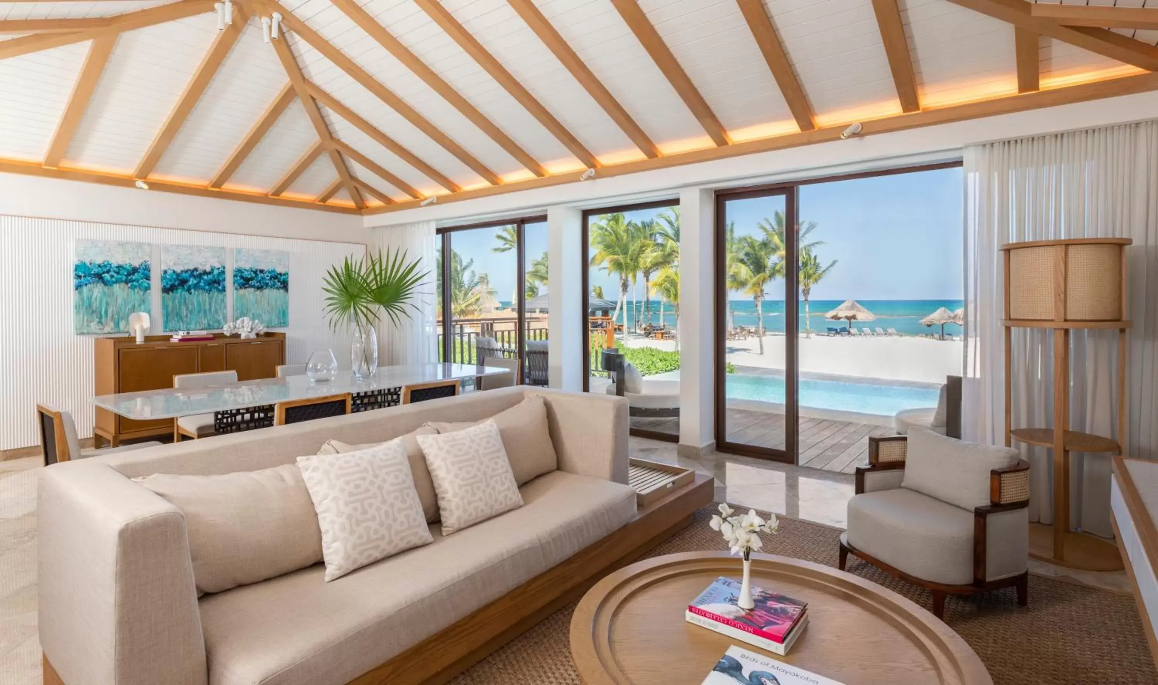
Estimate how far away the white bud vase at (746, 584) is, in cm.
183.4
